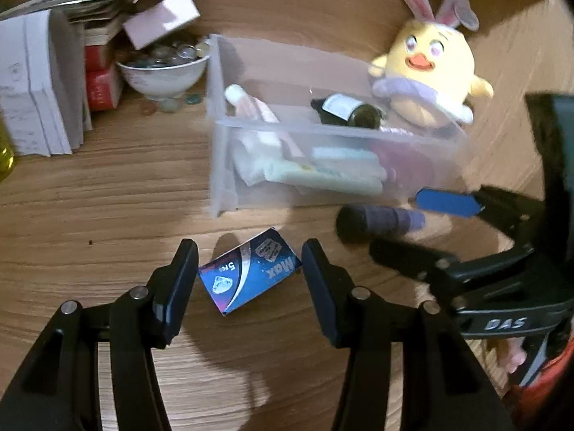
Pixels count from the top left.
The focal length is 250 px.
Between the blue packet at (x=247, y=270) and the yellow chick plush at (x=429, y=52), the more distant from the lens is the yellow chick plush.
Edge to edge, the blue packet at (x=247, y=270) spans 0.026 meters.
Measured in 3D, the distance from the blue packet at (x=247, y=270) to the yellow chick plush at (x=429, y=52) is 0.364 meters.
